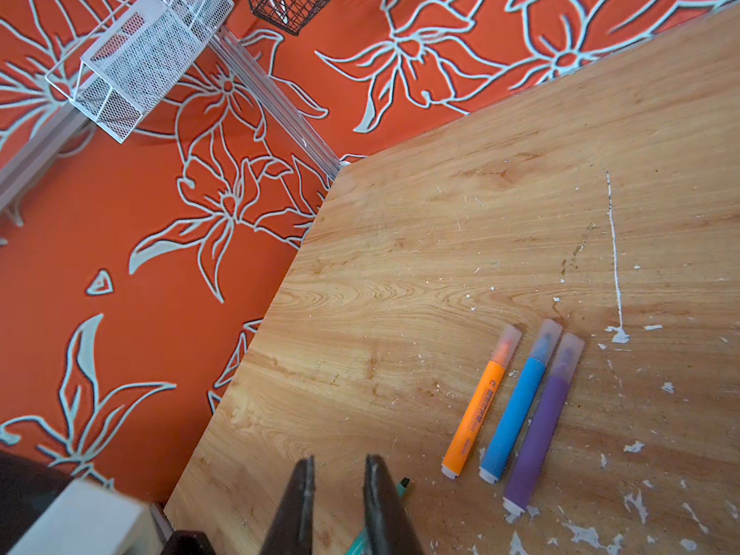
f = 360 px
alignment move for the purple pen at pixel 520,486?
right by 13.1 cm and down by 15.6 cm

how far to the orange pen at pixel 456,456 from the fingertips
24.3 cm

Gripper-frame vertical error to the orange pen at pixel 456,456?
down by 17.4 cm

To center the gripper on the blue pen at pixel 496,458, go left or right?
right

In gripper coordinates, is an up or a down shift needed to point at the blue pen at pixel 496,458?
down

